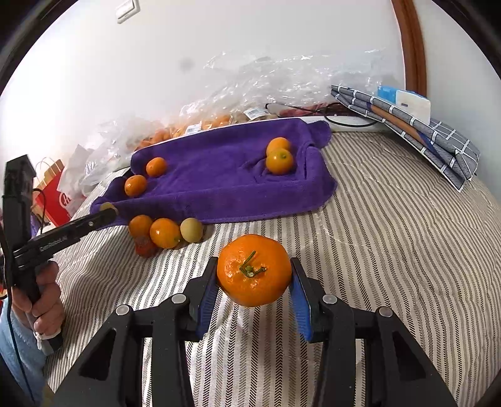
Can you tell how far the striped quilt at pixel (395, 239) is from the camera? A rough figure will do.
14cm
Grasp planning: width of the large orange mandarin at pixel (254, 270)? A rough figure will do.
4cm
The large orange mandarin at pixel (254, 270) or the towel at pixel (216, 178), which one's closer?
the large orange mandarin
